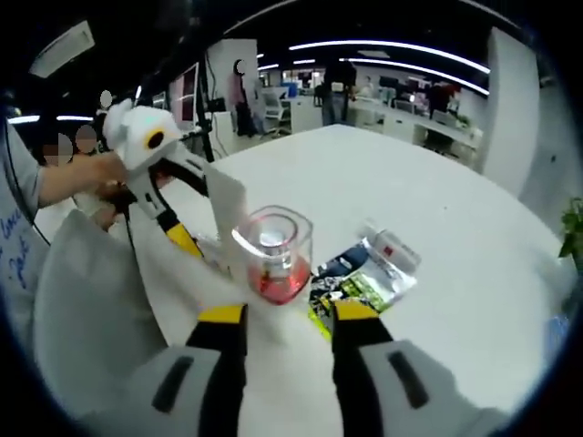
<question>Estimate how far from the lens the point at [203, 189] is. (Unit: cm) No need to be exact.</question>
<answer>~22 centimetres</answer>
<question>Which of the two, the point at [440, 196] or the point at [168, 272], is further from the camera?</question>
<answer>the point at [440, 196]</answer>
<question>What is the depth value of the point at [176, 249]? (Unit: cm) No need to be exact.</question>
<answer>~31 centimetres</answer>
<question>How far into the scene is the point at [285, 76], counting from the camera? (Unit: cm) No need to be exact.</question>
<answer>~424 centimetres</answer>
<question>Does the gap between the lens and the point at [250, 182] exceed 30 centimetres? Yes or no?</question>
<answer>yes</answer>
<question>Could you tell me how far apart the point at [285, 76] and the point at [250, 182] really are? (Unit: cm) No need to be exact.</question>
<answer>~533 centimetres</answer>
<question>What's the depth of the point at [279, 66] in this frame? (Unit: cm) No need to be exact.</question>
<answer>~406 centimetres</answer>
